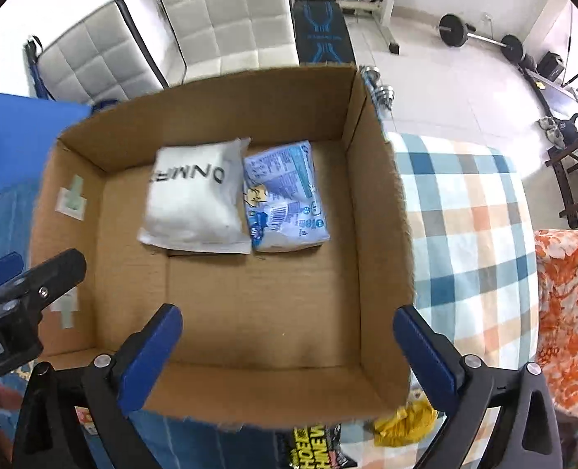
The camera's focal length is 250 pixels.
### Could you tell me how far apart point (x=400, y=282) and point (x=285, y=59) really are? Give it in cm. Answer in a sentence.
The distance from point (x=400, y=282) to point (x=285, y=59) is 83.8 cm.

### From this vantage point, how far off is point (x=143, y=76)? Give it in cm. Answer in a sentence.
The z-distance from the camera to point (x=143, y=76) is 59.7 cm.

### Of point (x=142, y=126) and point (x=245, y=32), which has the smaller depth? Answer in a sentence.
Looking at point (x=142, y=126) and point (x=245, y=32), what sits nearer the lens is point (x=142, y=126).

### How far is point (x=285, y=59) from where the picture was taken? Give it in cm. Answer in a sentence.
In this image, the depth of point (x=285, y=59) is roughly 70.9 cm.

### What distance separates point (x=400, y=282) from the camera? Give it in cm. Answer in a sentence.
The depth of point (x=400, y=282) is 14.9 cm.

### Guess how far point (x=495, y=165) is from the lens. Give it in cm. Answer in a sentence.
The depth of point (x=495, y=165) is 26.3 cm.

